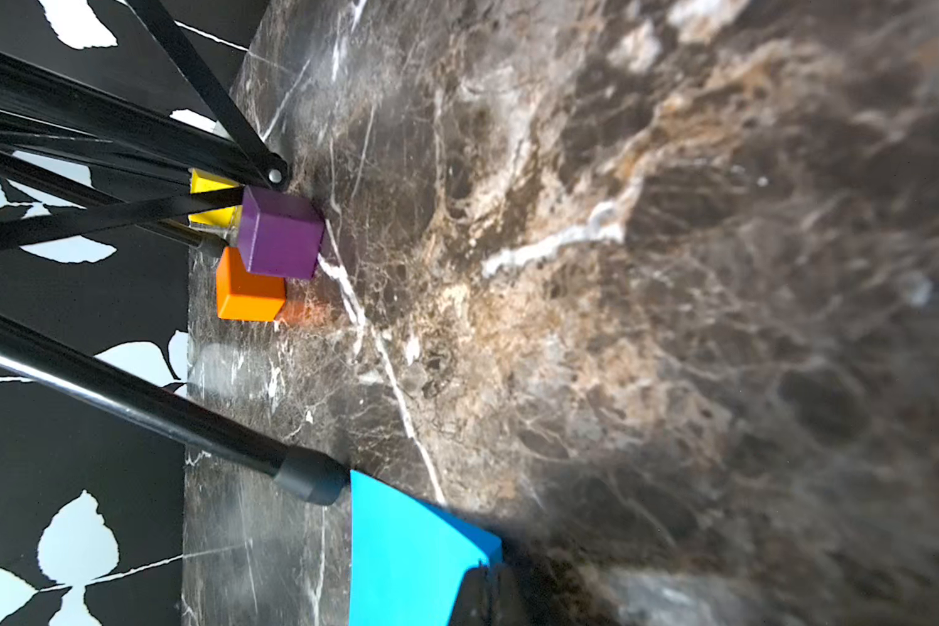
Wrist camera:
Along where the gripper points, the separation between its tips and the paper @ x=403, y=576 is 2.5 cm.
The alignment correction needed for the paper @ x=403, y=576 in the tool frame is 2.6 cm to the left and 3.4 cm down.
